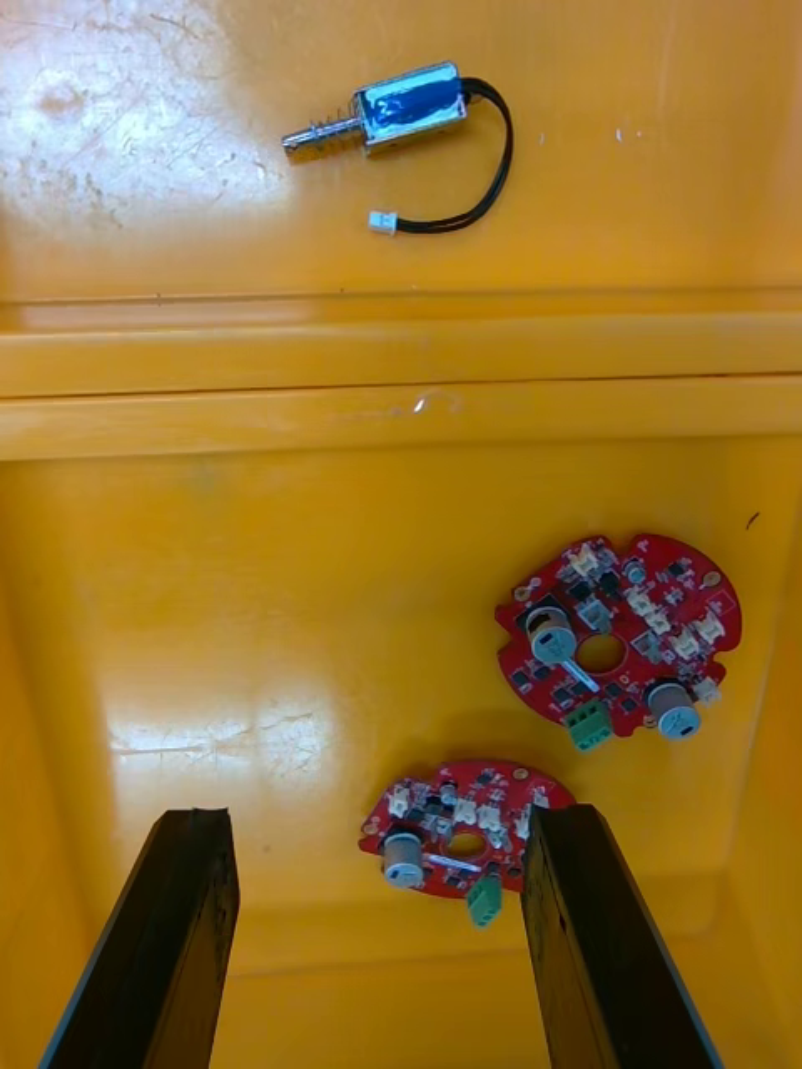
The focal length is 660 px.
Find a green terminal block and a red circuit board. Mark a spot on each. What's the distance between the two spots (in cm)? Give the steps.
Green terminal block: at (588, 725), depth ≈ 26.2 cm
Red circuit board: at (502, 804), depth ≈ 26.9 cm
Difference in the image plane ≈ 4.8 cm
Depth difference = 26.9 − 26.2 = 0.7 cm
Distance = √(difference in the image plane² + depth difference²) = √(4.8² + 0.7²) = 4.9 cm
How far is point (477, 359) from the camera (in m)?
0.16
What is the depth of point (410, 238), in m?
0.21
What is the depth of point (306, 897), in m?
0.30
